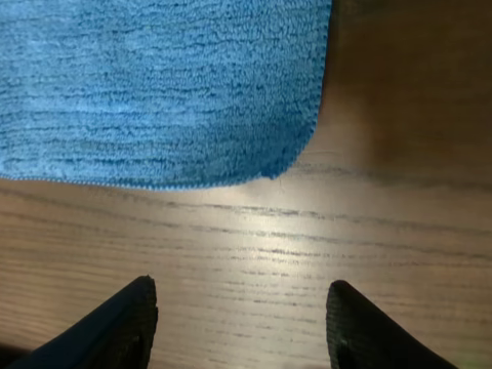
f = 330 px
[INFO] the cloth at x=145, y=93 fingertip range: 85 mm
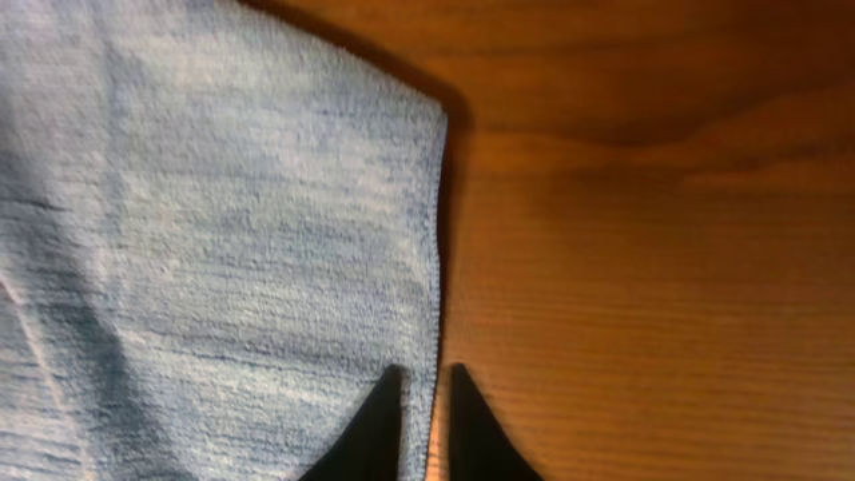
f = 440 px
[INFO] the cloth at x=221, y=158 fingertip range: 147 mm
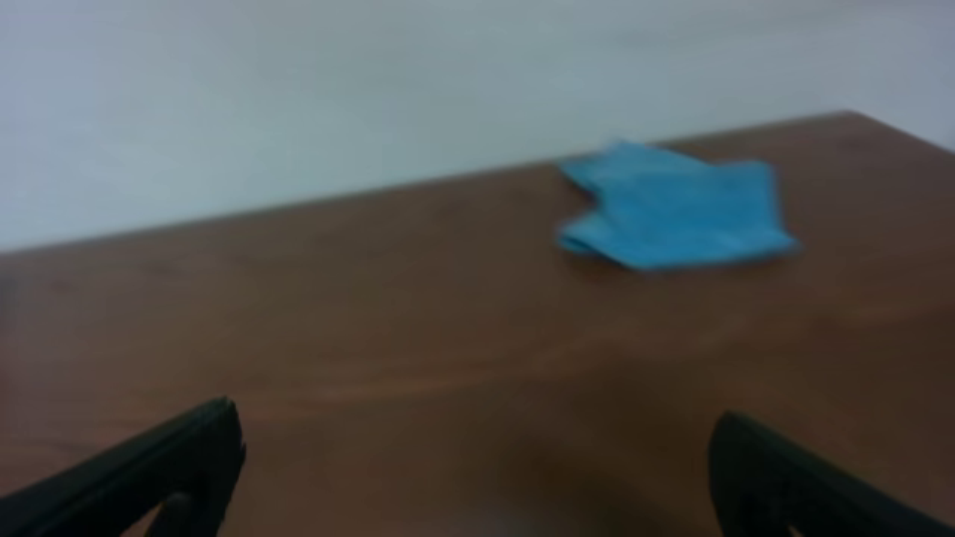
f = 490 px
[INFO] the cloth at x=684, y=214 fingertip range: 415 mm
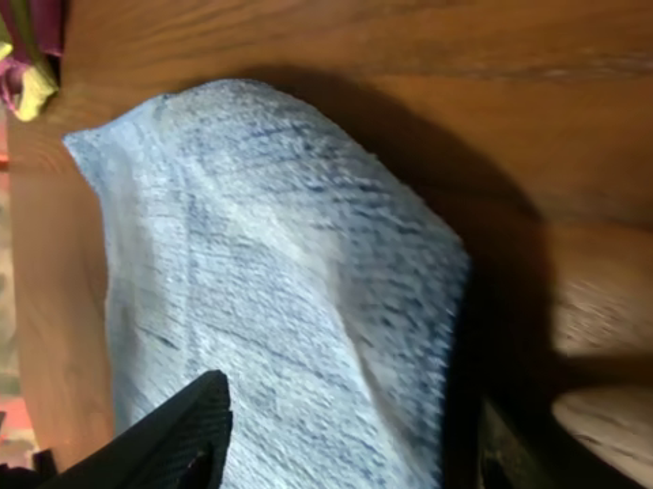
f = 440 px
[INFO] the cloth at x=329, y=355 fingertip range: 35 mm
